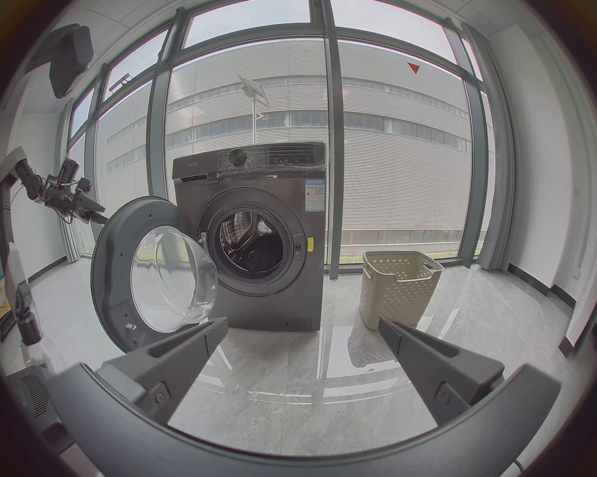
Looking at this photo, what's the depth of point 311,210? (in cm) Looks like 54.2cm.
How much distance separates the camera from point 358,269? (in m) 1.257m, roughly.
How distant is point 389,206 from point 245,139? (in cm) Roughly 117.6cm.
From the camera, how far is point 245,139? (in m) It's 1.036m away.
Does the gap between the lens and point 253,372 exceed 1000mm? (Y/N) N
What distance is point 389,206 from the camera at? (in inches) Roughly 44.0in from the viewpoint.
